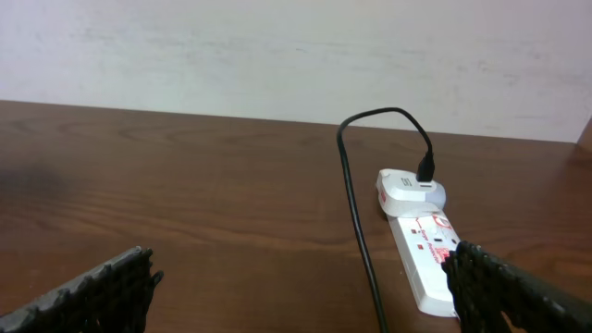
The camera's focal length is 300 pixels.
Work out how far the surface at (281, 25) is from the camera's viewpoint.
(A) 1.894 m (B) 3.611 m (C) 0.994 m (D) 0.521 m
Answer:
D
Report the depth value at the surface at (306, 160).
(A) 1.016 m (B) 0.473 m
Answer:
B
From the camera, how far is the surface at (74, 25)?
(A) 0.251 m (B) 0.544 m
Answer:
B
